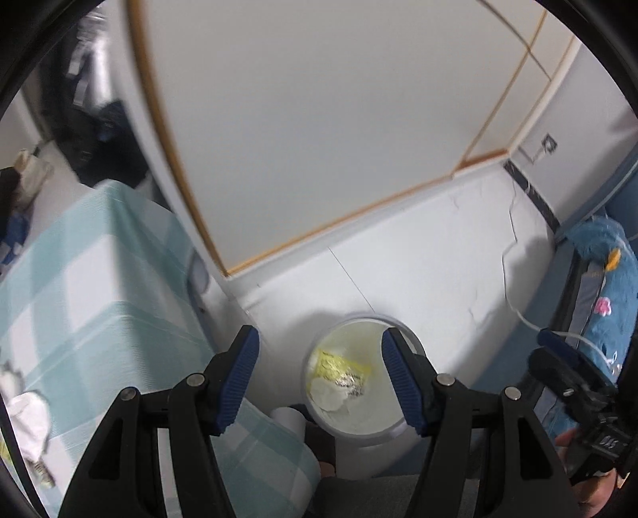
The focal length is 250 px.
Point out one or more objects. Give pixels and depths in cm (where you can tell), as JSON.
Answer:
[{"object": "yellow wrapper", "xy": [339, 363], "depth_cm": 51.4}, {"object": "white cable", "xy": [524, 319]}, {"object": "teal checked cloth", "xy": [99, 299]}, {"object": "crumpled white tissue", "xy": [327, 393], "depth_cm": 48.1}, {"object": "round grey-rimmed trash bin", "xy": [359, 337]}]

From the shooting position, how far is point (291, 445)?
0.894ft

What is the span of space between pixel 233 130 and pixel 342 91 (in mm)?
142

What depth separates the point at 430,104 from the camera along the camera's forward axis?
0.335 meters

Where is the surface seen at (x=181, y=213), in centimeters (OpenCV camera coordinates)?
(-17.6, -7.4, 27.3)

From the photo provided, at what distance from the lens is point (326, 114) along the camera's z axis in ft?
0.874

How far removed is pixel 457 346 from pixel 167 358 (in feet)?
2.258

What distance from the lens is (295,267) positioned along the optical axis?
644 millimetres

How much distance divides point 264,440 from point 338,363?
0.303 m

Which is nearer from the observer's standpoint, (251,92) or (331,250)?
(251,92)

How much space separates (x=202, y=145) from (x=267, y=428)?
344 mm

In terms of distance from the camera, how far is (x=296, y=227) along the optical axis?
49.2 cm

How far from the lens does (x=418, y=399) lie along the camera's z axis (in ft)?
0.216

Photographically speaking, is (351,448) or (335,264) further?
(335,264)

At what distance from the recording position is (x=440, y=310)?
63.5 cm

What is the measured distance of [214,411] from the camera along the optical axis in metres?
0.060

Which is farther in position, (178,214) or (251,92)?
(178,214)

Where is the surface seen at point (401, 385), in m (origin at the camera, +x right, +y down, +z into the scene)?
(0.031, 0.043, 0.082)
